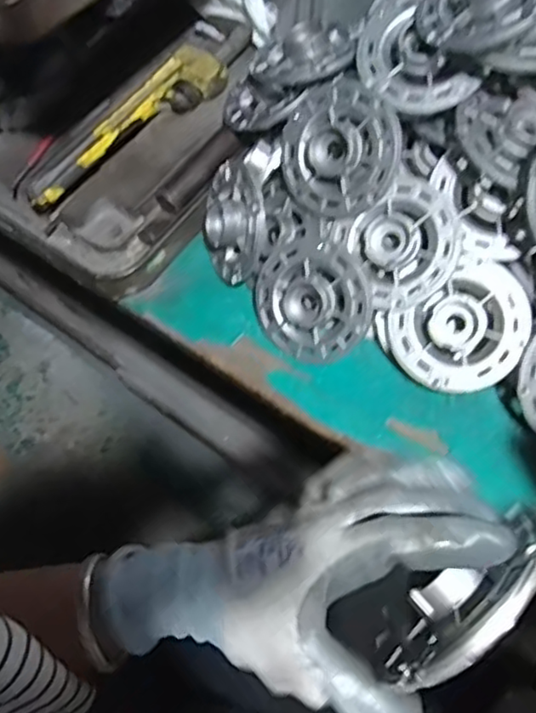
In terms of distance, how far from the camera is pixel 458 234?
0.53 meters

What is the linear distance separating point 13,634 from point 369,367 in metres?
0.37

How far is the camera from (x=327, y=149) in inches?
21.63

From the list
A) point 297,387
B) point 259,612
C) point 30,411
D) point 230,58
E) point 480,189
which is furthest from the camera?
point 30,411

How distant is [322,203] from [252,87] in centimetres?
14.7

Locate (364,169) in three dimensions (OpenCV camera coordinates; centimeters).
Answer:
(8.2, -15.8, 54.4)

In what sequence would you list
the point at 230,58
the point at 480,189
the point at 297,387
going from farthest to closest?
1. the point at 230,58
2. the point at 297,387
3. the point at 480,189

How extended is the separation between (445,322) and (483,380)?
56mm

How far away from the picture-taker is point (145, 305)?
63.6 centimetres

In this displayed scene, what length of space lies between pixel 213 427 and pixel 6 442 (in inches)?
20.10

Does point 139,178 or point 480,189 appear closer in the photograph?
point 480,189

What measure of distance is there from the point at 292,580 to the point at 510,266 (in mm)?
355

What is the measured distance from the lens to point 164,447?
131.3 cm

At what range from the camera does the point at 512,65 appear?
0.48 metres

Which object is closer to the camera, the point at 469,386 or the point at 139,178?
the point at 469,386

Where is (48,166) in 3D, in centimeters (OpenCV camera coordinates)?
(-21.5, -18.5, 63.0)

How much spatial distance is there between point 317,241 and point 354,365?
117 millimetres

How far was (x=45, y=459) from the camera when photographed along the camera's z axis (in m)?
1.31

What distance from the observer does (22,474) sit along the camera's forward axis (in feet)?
4.27

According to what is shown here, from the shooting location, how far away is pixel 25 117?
2.125 feet

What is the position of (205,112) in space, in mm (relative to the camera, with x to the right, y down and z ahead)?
(-63, -247, 648)

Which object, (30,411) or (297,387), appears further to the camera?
(30,411)

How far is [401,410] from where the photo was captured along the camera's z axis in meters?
0.56
